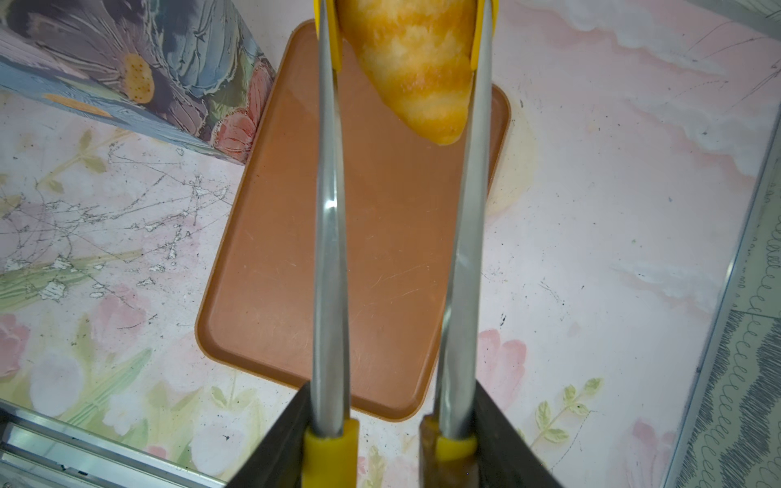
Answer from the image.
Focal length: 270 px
How far does the camera sit from the striped loaf near (417, 63)?
a) 10 cm
b) 7 cm
a
Is the striped loaf near (417, 63) on the gripper's line, within 4.1 cm?
a) Yes
b) No
b
Which way, and how far, should the hand shift sideways to be centered on the brown tray near (380, 275)? Report lengths in cm. A rough figure will do.
left: 1 cm
What's the camera's distance to the brown tray near (380, 275)?
a) 32 cm
b) 62 cm
a
